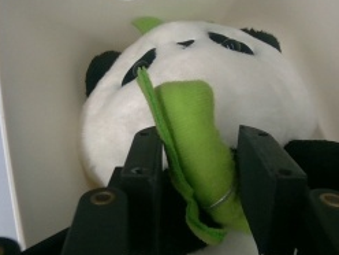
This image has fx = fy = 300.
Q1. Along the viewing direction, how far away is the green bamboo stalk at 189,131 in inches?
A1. around 3.9 inches

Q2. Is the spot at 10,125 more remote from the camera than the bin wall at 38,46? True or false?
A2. false

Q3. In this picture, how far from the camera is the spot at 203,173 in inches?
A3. around 3.8 inches

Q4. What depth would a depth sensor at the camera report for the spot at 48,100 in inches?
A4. around 6.0 inches

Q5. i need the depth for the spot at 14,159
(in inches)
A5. around 4.6 inches

